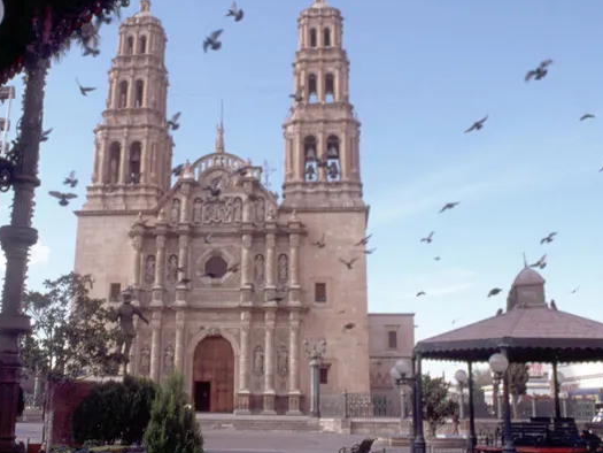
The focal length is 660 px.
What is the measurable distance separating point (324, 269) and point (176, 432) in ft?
89.5

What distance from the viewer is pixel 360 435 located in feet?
100

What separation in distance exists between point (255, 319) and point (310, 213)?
7.04 metres

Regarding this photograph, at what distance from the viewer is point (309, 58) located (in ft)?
137

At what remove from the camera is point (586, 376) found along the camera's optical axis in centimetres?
5761

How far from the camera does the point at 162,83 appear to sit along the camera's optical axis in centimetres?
4261

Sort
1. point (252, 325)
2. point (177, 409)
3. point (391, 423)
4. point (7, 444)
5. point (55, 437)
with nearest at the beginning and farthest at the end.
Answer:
point (7, 444), point (177, 409), point (55, 437), point (391, 423), point (252, 325)

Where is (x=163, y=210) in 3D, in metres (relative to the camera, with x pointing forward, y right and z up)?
(39.03, -8.31, 0.94)

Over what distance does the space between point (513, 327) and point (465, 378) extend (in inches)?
371

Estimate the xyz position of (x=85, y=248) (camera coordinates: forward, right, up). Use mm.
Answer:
(38774, -13020, -1346)

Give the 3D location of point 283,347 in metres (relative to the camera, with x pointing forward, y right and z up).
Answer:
(36.73, -1.07, -6.72)

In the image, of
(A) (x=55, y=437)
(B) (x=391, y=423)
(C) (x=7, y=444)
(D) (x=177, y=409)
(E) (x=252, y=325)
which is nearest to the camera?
(C) (x=7, y=444)

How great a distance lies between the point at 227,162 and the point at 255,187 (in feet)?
8.54

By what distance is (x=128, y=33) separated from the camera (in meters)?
42.5

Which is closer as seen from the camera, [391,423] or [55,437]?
[55,437]

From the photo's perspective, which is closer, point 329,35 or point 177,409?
point 177,409

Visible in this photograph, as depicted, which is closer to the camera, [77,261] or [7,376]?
[7,376]

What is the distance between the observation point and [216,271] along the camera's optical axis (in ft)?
128

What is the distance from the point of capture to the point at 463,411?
40467 mm

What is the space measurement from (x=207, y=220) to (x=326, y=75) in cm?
1190

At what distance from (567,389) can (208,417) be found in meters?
36.1

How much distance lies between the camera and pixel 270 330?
3663 centimetres

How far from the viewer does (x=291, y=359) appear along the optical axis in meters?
36.1
